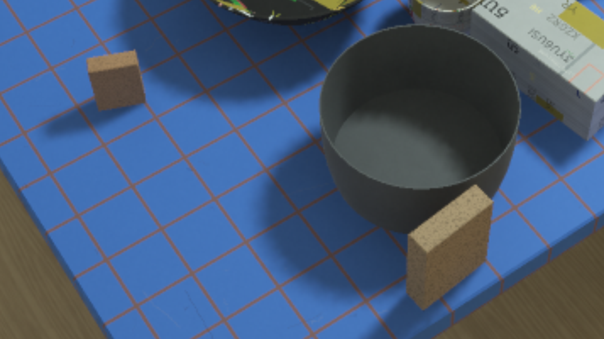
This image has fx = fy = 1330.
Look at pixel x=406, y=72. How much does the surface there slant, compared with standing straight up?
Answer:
8 degrees
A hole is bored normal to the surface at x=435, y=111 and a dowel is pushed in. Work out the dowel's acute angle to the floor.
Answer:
90 degrees
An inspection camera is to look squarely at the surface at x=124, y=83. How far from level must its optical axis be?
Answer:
0 degrees
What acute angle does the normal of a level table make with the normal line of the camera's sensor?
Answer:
33 degrees
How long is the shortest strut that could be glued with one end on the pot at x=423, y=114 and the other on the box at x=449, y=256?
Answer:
1 cm
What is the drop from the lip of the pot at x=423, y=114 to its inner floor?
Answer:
7 cm
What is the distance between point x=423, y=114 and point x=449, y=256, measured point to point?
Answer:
17 cm
